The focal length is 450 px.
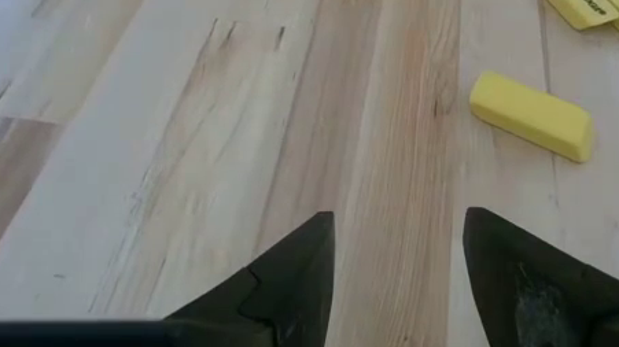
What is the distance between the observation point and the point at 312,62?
0.224 m

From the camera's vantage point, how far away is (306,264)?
0.249 ft

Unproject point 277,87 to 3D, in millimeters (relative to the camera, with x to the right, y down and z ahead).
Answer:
(-15, -42, 218)

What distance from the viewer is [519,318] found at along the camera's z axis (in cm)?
7.5

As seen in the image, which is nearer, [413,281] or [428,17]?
[413,281]

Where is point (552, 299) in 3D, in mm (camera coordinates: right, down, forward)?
(36, 19, 64)

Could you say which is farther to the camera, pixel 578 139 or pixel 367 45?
pixel 367 45

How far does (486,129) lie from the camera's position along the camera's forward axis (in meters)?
0.198

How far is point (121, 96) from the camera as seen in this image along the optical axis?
221 mm

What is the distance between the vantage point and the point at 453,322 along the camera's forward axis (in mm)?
160

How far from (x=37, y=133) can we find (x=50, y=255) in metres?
0.062

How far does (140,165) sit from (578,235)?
0.614ft

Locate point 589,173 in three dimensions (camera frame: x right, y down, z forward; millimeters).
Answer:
(124, 0, 183)

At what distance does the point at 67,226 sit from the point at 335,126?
11.7 centimetres

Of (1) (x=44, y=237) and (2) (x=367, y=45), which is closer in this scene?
(1) (x=44, y=237)

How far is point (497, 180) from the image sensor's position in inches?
7.28

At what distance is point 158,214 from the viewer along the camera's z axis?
0.191 metres

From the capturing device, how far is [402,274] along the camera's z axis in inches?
6.69

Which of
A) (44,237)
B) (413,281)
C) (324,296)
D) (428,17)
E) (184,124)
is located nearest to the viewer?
(324,296)

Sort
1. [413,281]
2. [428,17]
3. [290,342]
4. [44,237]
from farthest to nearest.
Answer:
[428,17] → [44,237] → [413,281] → [290,342]

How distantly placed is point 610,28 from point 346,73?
14.9 centimetres

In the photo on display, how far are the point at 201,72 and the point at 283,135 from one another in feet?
0.187

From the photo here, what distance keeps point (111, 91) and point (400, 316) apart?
16.8 cm
